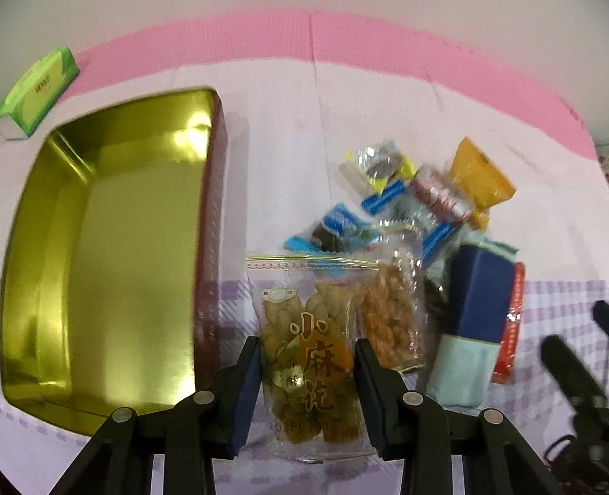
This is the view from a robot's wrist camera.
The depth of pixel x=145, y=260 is 17.4 cm.
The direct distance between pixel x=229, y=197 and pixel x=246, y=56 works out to 19.4 cm.
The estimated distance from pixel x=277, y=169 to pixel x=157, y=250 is 10.7 cm.
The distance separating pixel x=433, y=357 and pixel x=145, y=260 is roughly 21.2 cm.
